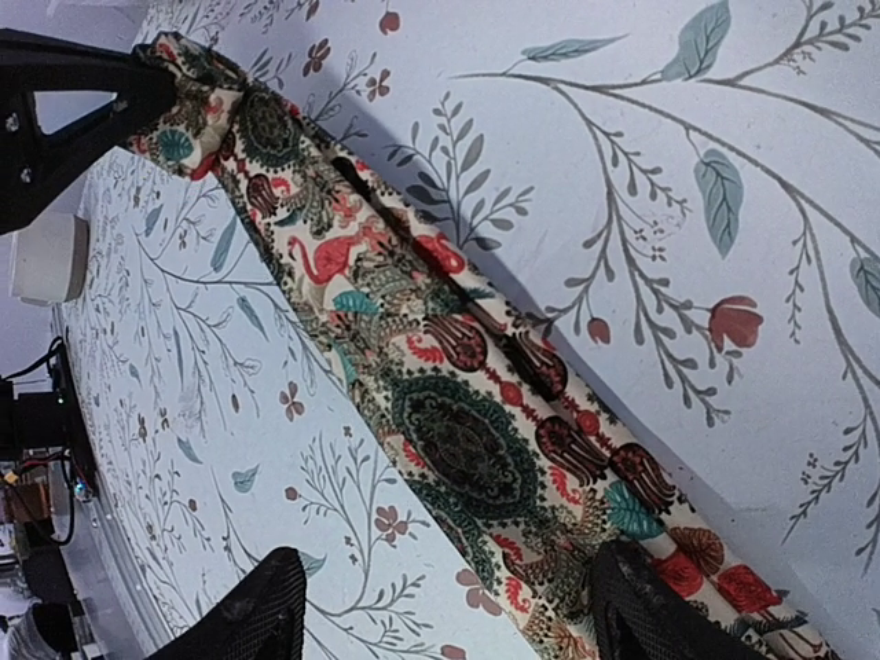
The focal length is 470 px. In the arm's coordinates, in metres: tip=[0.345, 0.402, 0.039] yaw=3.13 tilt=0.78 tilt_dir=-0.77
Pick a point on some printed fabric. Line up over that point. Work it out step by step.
Printed fabric: pixel (524, 468)
Spot straight below the gripper: (484, 544)
Error right in the picture: about 0.010 m
Error up in the picture: about 0.021 m
Picture right, in the arm's axes = (cos(yaw), sin(yaw)) = (cos(3.13), sin(3.13)) = (-1.000, 0.012)
Picture up, in the arm's axes = (-sin(yaw), cos(yaw)) = (-0.012, -1.000)
Move = error right * picture right + error up * picture up = 0.010 * (-1.000, 0.012) + 0.021 * (-0.012, -1.000) = (-0.010, -0.021) m
Goal = tip + move = (0.345, 0.402) + (-0.010, -0.021) = (0.335, 0.381) m
Length of the move = sqrt((-0.010)^2 + (-0.021)^2) = 0.023 m
Already lined up (within 0.02 m)? 0.023 >= 0.02, so no
